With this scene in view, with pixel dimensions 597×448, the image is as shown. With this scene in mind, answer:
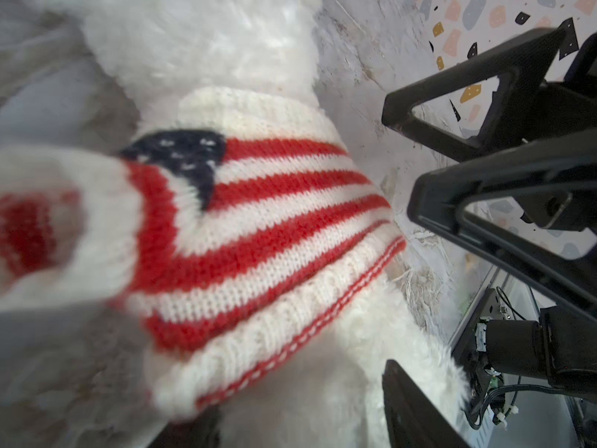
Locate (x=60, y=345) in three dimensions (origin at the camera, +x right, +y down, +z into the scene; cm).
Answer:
(-10.5, 5.0, 11.1)

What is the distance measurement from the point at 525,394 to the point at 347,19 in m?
0.598

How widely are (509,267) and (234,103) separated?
0.105 m

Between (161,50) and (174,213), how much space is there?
0.233ft

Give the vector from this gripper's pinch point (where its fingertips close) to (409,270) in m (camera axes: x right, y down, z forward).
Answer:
(0.125, -0.005, 0.191)

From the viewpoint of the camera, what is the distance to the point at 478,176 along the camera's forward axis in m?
0.068

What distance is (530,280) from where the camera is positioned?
7.8cm

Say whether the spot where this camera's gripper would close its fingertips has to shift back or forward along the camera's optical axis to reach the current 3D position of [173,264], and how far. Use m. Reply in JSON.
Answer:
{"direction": "back", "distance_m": 0.026}

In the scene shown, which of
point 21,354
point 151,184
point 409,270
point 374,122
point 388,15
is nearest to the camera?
point 151,184

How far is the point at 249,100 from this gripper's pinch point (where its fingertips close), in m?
0.098

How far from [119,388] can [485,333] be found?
0.393 meters

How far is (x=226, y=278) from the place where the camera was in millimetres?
69

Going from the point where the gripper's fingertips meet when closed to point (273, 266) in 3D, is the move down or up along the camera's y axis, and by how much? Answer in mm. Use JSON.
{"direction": "up", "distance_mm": 43}

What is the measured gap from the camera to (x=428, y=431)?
0.059m

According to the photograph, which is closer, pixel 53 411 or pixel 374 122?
pixel 53 411

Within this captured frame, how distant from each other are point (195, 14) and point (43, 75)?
9.7cm

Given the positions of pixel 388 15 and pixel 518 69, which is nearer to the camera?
pixel 518 69

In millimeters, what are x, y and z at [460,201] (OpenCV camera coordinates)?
(48, -6, 74)

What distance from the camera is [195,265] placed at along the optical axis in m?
0.067

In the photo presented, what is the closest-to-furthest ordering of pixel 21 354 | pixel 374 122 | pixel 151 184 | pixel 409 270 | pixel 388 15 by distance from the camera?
pixel 151 184 < pixel 21 354 < pixel 409 270 < pixel 374 122 < pixel 388 15

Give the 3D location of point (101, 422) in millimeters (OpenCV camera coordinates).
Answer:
(-89, 84, 112)

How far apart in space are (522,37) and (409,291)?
21.6 cm

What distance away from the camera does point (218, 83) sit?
100 millimetres

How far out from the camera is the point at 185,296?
0.064 metres

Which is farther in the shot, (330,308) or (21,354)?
(21,354)

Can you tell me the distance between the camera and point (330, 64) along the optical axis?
11.12 inches

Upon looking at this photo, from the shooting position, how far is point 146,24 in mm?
99
